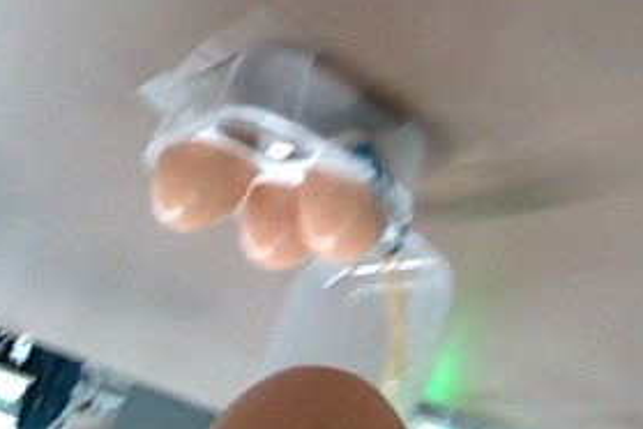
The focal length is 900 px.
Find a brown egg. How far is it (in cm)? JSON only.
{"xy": [201, 181], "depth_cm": 37.2}
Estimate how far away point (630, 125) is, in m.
0.34
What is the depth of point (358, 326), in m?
0.41
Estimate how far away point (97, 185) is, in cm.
59.5
